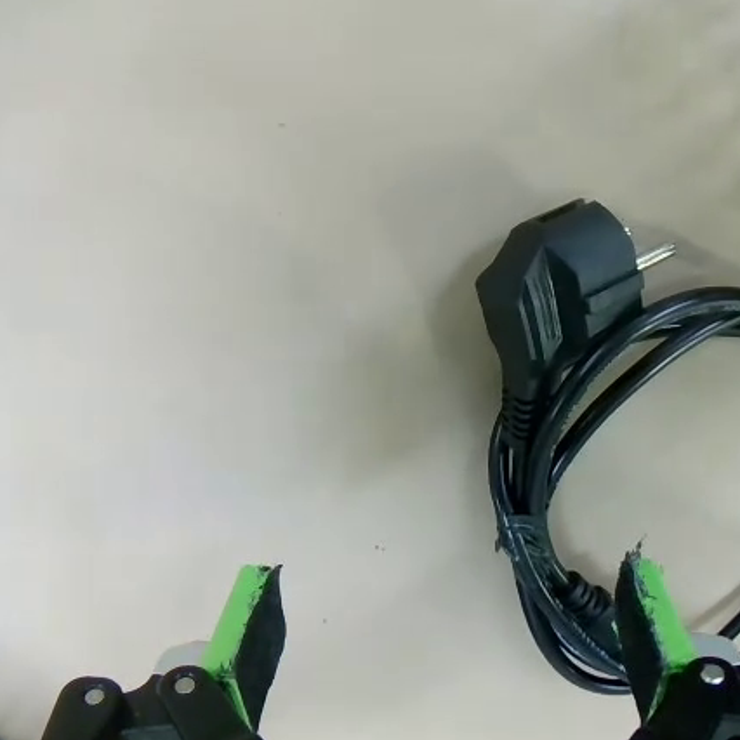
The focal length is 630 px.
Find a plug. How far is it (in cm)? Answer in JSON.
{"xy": [565, 278], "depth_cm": 15.0}
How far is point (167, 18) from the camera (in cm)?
15.0
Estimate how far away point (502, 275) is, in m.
0.157
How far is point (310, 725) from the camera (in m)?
0.233
